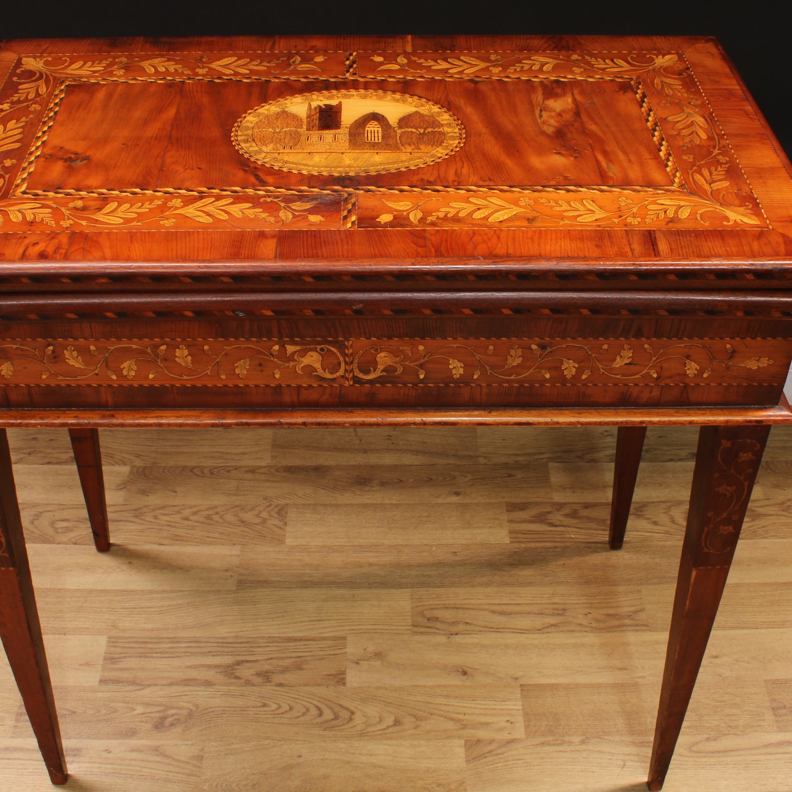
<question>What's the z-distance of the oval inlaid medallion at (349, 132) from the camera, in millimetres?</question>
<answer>The depth is 1506 mm.</answer>
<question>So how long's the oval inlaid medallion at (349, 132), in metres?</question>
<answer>Best guess, 0.232 m.</answer>
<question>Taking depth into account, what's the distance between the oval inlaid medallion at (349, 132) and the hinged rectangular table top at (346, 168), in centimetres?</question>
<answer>Estimated: 7.2 cm.</answer>
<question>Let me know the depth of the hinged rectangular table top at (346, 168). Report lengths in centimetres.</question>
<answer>About 145.0 cm.</answer>
